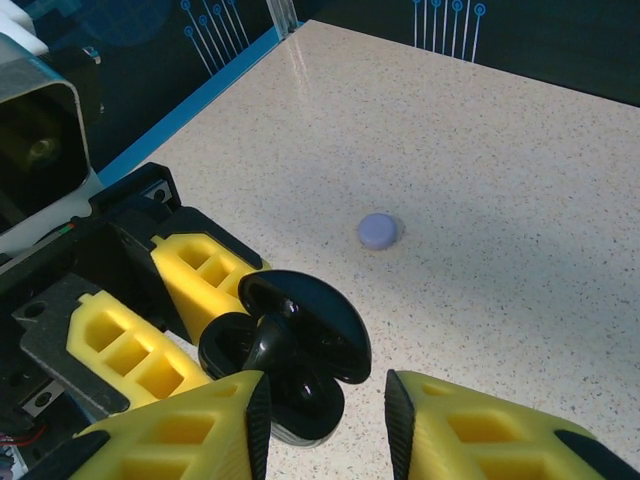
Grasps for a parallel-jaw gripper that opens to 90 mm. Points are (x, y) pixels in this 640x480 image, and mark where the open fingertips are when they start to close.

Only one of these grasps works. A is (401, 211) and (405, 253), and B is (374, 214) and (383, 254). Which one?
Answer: B

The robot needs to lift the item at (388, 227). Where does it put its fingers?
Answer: [[351, 238], [404, 229]]

